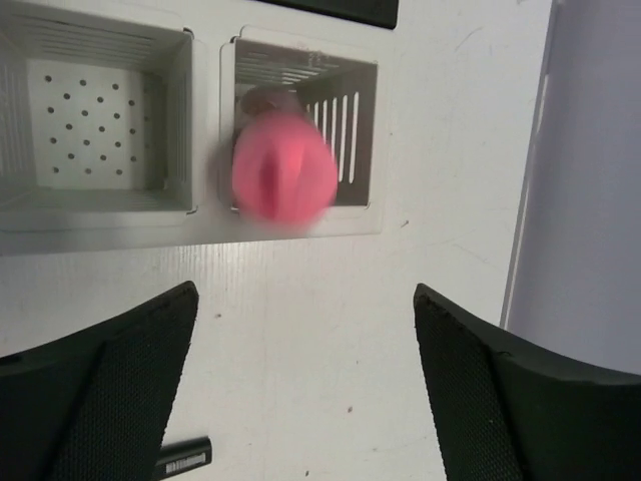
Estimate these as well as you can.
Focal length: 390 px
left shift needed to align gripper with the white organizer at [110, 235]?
yes
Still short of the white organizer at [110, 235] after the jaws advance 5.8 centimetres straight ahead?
no
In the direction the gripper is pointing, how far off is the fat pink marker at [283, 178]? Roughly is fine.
around 3 centimetres
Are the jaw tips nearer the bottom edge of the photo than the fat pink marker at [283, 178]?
yes
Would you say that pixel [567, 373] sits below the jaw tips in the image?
yes
